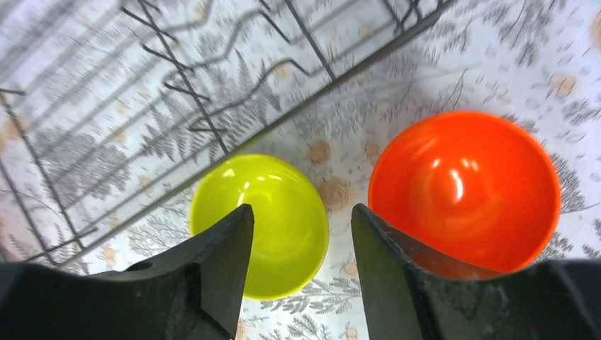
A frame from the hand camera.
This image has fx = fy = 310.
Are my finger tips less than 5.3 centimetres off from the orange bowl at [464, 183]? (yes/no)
No
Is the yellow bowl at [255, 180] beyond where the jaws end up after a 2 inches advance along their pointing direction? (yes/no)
Yes
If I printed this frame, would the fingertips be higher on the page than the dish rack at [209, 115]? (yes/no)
No
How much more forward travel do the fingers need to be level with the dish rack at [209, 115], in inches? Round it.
6 inches
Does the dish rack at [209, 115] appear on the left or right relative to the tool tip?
Left
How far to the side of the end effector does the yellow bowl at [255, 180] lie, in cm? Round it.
4 centimetres to the left
